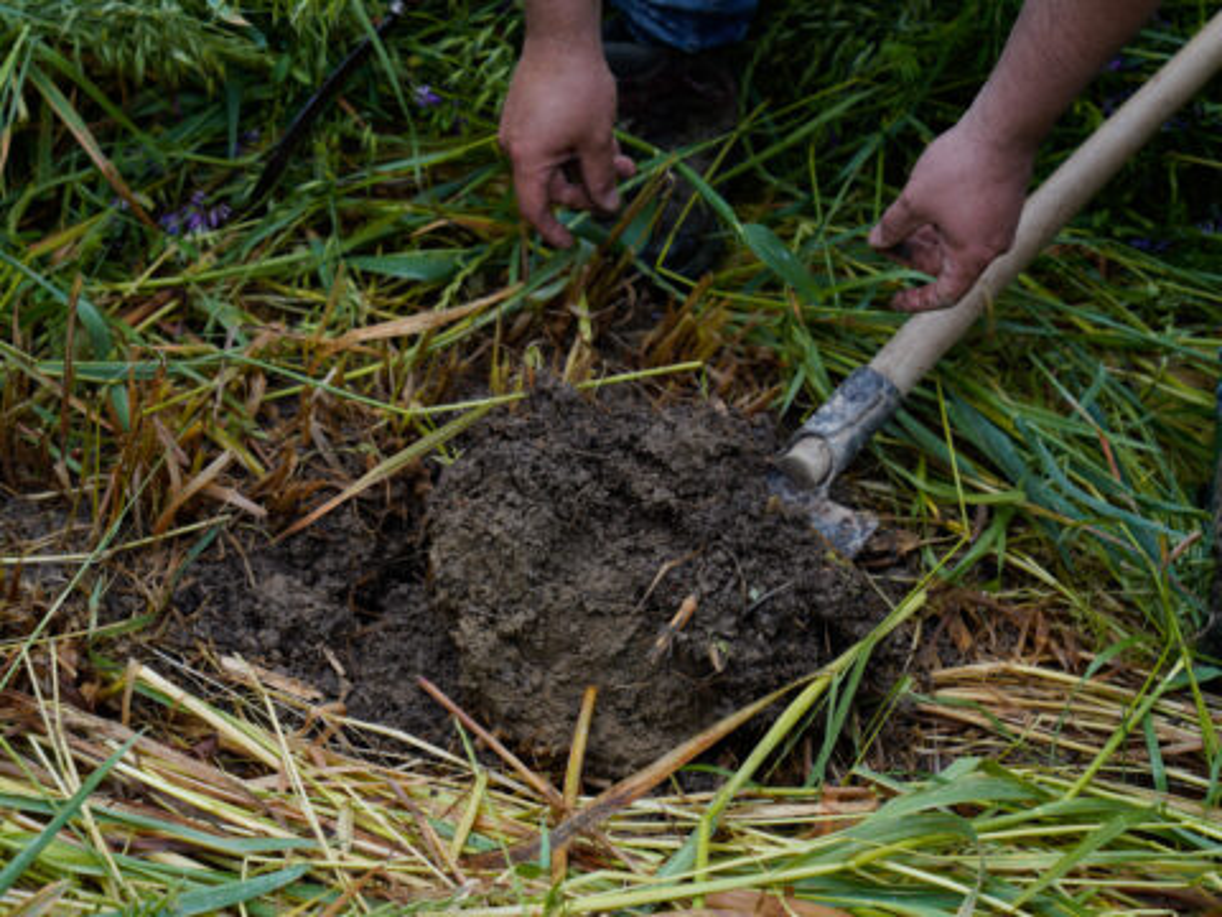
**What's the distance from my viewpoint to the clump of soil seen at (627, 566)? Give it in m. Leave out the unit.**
1.104

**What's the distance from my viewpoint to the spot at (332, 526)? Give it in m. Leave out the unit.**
1.179

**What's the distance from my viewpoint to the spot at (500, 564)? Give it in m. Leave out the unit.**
1.104

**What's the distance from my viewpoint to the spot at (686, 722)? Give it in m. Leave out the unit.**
1.091

